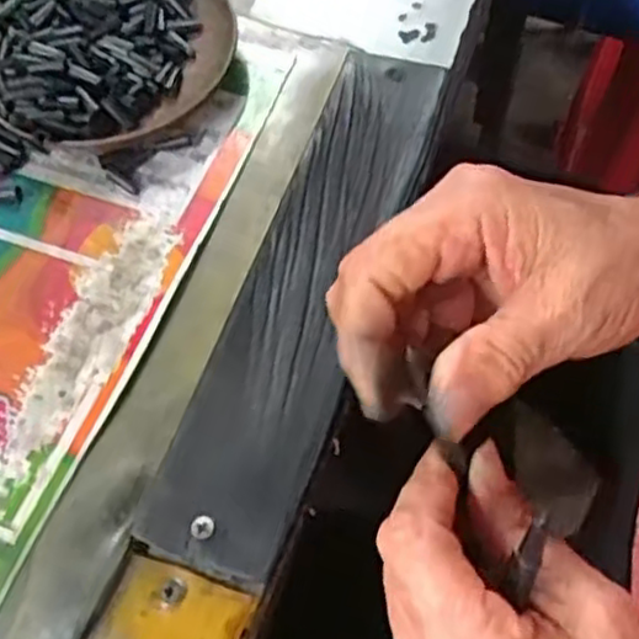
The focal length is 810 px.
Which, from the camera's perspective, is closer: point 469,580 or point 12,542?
point 469,580

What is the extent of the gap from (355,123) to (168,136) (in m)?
0.083

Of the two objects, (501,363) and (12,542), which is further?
(12,542)

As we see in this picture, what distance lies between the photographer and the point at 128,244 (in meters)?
0.336

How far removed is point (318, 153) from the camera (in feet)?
1.110

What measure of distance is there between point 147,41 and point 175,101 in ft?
0.133

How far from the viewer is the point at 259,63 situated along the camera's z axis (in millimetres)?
380

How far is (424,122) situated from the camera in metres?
0.343

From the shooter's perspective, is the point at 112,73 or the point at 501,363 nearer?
the point at 501,363

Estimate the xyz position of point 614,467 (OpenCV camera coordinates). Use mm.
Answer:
(202, 100, 559)

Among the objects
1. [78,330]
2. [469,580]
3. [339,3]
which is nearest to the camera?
[469,580]

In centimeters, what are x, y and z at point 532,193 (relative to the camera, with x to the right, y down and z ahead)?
(6.4, -3.8, 23.9)

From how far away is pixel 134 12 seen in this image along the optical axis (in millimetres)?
381

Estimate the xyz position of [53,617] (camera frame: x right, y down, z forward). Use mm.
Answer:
(-84, 94, 269)

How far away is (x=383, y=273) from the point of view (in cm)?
23.3

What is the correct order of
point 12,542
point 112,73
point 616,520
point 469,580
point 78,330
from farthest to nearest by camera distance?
point 616,520
point 112,73
point 78,330
point 12,542
point 469,580

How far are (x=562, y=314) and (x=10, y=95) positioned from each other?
25.3 centimetres

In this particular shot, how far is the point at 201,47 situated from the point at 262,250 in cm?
11.7

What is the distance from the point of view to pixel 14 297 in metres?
0.331

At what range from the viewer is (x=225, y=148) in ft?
1.164

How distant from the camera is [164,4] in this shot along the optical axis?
383 millimetres

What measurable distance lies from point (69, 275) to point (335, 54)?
160mm
